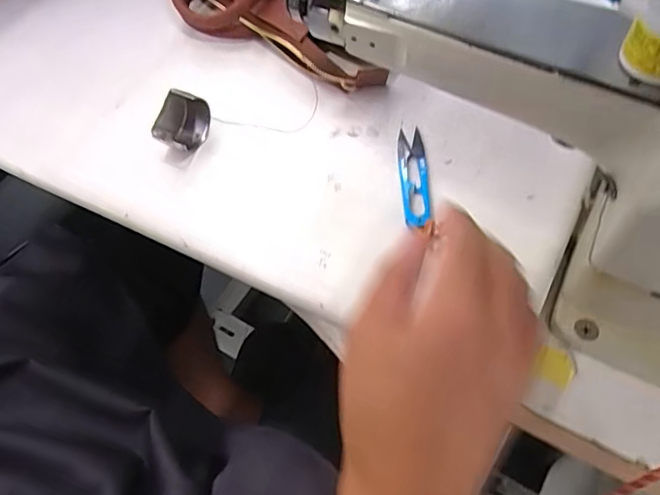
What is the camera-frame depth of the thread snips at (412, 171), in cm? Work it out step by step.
Edge pixels: (400, 127), (413, 228)
True size across the view: about 7.9 cm
Size in pixels = sqrt((413 - 400)^2 + (228 - 127)^2) = 102 px
Focal length: about 520 px
Depth = focal length * true size / size in pixels = 520 * 7.9 / 102 = 40.3 cm
